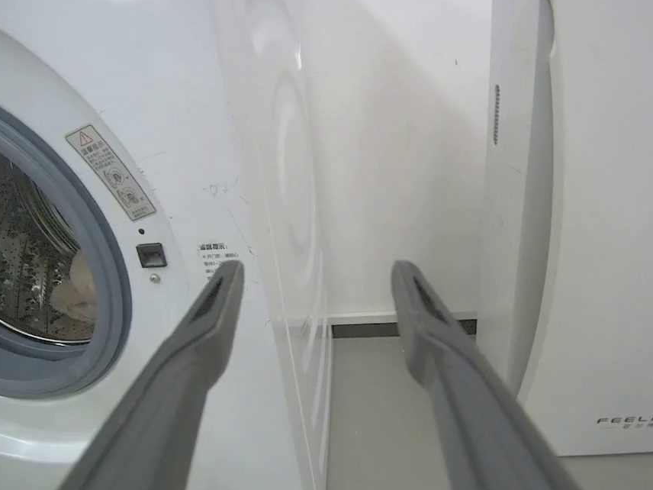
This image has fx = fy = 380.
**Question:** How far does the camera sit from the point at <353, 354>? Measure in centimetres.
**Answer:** 88.9 centimetres

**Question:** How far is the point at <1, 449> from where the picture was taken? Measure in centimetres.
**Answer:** 42.1 centimetres

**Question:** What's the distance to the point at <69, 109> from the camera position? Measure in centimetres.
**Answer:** 27.1 centimetres

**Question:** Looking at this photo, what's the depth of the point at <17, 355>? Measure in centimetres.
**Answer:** 44.7 centimetres

